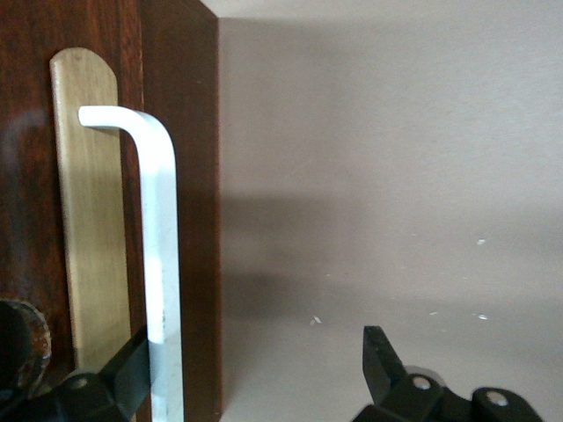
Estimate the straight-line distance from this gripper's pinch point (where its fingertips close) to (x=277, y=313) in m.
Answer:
0.123

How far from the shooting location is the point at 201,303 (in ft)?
0.867

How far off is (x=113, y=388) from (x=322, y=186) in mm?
189

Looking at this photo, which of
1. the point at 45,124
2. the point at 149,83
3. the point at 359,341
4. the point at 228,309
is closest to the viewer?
the point at 45,124

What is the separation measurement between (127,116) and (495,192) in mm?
226

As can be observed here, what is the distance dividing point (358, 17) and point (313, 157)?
102 millimetres

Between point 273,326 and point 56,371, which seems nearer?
point 56,371

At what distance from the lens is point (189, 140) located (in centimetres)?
22.5

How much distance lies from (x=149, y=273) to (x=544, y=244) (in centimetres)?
24.3

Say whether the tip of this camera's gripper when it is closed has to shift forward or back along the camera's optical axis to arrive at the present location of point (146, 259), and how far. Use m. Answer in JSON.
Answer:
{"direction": "back", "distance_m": 0.036}

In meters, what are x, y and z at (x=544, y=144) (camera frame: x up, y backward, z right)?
(0.045, -0.216, 0.167)

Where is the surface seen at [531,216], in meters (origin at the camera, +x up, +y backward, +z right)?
(-0.001, -0.224, 0.164)

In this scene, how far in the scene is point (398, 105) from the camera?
9.33 inches

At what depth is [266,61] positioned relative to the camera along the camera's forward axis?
10.16 inches

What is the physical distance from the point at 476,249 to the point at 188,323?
0.209 m

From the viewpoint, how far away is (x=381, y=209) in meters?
0.250

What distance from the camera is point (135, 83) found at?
0.155 meters

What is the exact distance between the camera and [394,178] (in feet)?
0.803

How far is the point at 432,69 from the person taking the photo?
8.98 inches

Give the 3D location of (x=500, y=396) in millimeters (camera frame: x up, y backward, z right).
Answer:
(-51, -96, 61)

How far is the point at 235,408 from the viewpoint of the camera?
0.311 m

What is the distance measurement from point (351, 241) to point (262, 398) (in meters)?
0.165

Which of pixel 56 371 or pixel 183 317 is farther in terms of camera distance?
pixel 183 317

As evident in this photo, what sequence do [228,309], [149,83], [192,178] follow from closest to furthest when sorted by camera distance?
[149,83]
[192,178]
[228,309]

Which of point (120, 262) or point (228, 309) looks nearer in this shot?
point (120, 262)

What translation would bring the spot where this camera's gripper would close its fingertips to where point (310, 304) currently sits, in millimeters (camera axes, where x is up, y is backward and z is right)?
(-11, -112, 31)

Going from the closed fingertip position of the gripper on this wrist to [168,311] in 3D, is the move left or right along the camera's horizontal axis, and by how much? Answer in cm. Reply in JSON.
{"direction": "left", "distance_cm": 3.5}
